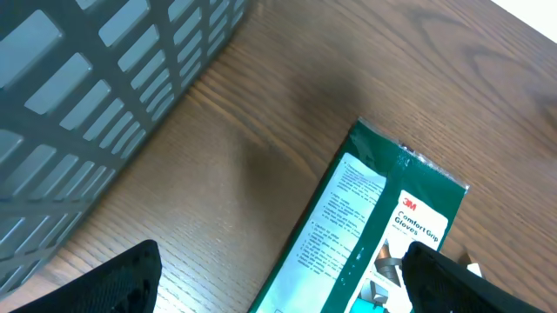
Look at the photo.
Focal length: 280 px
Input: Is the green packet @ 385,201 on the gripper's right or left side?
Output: Going by the photo, right.
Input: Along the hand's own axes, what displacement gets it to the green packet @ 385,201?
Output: Move the gripper 10.6 cm right, 9.1 cm down and 16.2 cm forward.
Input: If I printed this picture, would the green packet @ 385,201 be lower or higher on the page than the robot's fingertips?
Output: In the picture, the green packet @ 385,201 appears higher than the robot's fingertips.
